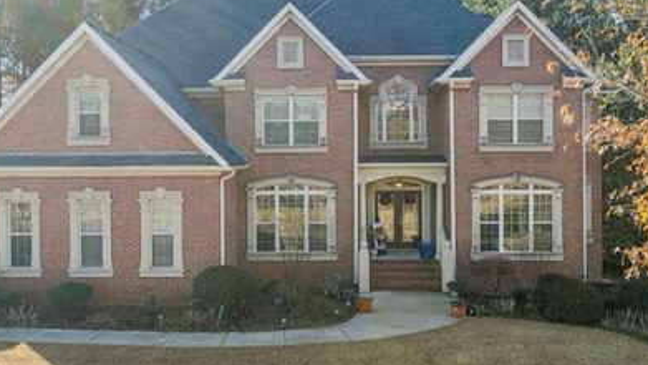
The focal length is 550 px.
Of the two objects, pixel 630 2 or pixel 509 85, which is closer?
pixel 630 2

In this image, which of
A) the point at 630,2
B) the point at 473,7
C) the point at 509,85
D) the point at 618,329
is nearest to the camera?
the point at 630,2

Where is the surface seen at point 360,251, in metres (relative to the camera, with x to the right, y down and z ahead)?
(1.15, 2.15, 17.43)

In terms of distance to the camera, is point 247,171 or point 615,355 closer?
point 615,355

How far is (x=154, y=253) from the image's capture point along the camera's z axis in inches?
618

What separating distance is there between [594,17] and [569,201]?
11.0 metres

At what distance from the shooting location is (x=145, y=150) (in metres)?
15.7

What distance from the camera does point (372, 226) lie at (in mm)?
20167

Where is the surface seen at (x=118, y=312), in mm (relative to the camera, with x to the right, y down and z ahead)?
(-5391, 3390, 14599)

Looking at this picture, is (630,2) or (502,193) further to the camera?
(502,193)

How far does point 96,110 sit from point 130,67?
1.60 m

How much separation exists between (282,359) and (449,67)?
1090cm

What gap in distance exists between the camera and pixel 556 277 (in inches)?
599

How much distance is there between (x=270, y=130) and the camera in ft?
59.2

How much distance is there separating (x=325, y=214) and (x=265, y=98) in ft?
14.1

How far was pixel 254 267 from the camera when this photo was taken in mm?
18017

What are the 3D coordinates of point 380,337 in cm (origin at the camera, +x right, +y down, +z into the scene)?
(130, 355, 1285)

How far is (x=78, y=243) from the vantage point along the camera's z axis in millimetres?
15584

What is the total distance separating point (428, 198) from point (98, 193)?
11.1 m

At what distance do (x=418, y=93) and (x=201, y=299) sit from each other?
33.8ft

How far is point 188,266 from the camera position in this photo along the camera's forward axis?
51.1 ft

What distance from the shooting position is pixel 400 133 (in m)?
19.5

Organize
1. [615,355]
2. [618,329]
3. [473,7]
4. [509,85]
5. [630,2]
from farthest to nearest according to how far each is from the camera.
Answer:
[473,7], [509,85], [618,329], [615,355], [630,2]
